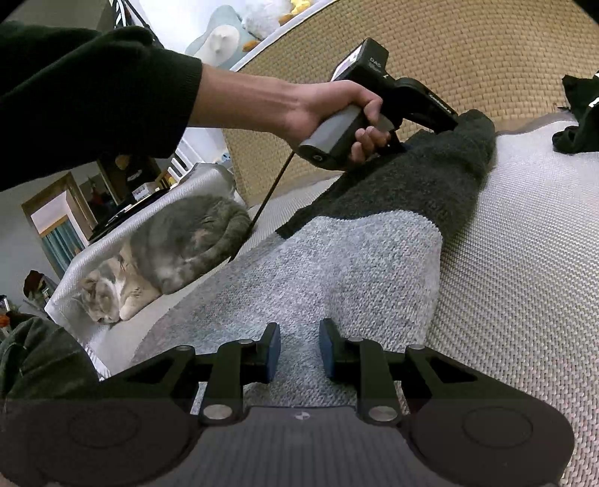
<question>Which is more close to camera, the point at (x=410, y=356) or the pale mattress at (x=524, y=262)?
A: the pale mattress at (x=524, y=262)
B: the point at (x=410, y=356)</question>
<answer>B: the point at (x=410, y=356)</answer>
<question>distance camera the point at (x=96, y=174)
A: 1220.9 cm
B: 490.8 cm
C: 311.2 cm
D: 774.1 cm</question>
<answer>C: 311.2 cm</answer>
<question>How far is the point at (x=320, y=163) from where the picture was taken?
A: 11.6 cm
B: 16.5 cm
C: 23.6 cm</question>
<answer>C: 23.6 cm</answer>
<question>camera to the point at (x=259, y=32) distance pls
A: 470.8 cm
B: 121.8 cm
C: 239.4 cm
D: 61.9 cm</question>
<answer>D: 61.9 cm</answer>
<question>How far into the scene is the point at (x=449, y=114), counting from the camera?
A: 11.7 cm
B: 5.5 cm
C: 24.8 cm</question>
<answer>C: 24.8 cm</answer>
